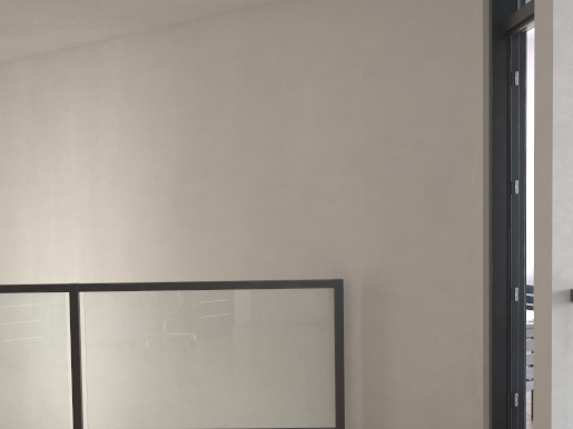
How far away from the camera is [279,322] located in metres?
5.80

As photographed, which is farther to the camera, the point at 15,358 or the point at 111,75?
the point at 111,75

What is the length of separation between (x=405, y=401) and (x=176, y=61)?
2869 mm

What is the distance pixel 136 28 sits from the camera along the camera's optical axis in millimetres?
6960

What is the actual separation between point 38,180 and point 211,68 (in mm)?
2257

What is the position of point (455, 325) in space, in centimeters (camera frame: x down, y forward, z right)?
(60, 537, 91)

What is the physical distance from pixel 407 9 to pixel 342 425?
2.40m

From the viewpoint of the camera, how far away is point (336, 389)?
5793 mm

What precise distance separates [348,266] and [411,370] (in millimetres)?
725

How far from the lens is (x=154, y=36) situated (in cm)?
704

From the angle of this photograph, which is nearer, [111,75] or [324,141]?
[324,141]

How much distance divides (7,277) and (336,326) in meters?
3.85

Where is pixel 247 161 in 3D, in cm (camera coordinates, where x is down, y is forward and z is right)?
(-34, 642, -25)

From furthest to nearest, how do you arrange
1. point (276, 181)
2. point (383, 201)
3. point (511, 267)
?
point (276, 181) > point (383, 201) > point (511, 267)

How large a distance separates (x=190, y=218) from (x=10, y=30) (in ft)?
6.02

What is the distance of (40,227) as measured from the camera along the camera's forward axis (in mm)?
8104

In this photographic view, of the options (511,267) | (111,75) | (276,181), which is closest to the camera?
(511,267)

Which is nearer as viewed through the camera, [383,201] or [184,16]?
[383,201]

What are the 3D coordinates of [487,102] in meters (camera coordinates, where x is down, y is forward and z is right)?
(-0.55, 5.04, 1.00)

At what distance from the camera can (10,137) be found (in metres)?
8.39

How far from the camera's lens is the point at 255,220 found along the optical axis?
251 inches

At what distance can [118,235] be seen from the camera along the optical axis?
738 centimetres

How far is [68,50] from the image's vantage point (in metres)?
7.77
